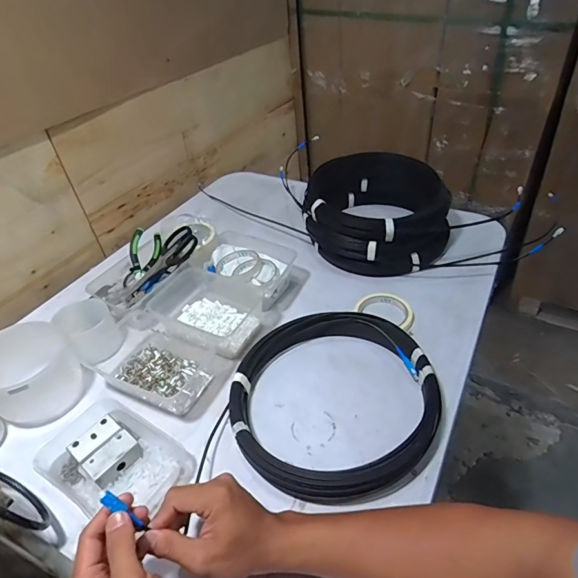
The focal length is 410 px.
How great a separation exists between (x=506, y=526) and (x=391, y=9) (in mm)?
1342

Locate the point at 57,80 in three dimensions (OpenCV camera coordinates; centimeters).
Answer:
(-47.0, -42.2, 83.5)

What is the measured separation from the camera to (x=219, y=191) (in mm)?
1080

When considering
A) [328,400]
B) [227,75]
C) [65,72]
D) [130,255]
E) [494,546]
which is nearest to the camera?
[494,546]

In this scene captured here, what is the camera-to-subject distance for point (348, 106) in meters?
1.407

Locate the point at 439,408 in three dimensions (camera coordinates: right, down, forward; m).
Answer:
(0.196, 0.155, 0.525)

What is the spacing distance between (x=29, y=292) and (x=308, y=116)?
1160 millimetres

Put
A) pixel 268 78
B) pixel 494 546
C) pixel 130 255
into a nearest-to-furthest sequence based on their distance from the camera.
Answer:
pixel 494 546
pixel 130 255
pixel 268 78

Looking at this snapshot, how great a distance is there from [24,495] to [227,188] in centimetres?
79.3

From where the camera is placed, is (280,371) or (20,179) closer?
(280,371)

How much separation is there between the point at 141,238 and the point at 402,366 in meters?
0.530

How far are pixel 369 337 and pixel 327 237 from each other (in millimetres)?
224

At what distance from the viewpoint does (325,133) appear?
5.134 feet

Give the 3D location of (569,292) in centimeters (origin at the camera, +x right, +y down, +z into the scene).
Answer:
(100.1, 1.3, 141.9)

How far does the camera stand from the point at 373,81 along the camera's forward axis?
1.366 metres

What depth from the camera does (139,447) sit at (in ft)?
1.771

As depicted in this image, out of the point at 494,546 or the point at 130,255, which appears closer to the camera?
the point at 494,546

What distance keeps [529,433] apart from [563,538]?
3.451 feet

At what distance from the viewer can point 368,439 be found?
0.527 metres

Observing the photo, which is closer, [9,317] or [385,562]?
[385,562]

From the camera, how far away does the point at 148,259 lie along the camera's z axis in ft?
2.521

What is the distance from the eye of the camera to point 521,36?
1093mm

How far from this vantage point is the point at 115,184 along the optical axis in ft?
3.306
